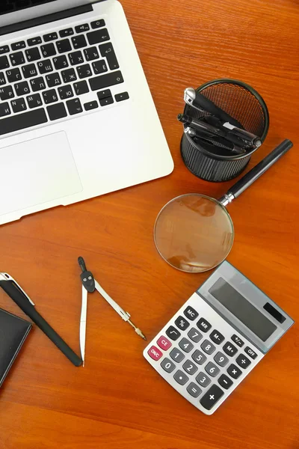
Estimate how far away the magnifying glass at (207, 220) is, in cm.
59.5
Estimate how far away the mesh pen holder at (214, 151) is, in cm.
54.5
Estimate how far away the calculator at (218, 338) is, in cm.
55.0
